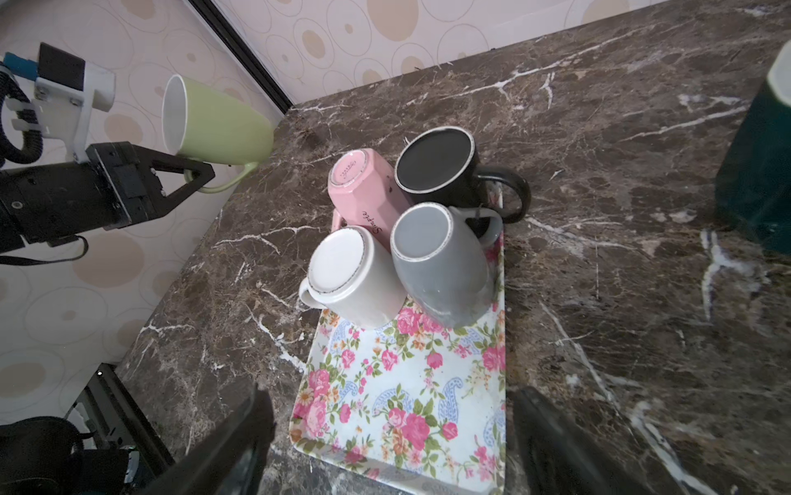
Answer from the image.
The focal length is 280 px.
**Which side of the image would the green mug at <212, 128> move toward on its way to the floral tray at <399, 415>, the left or the right?**
right

**For the green mug at <212, 128> to end up at the pink mug at <366, 194>, does it shift right or left?**
right

**In the image, does the green mug at <212, 128> appear up or down from the floral tray at <399, 415>?**
up

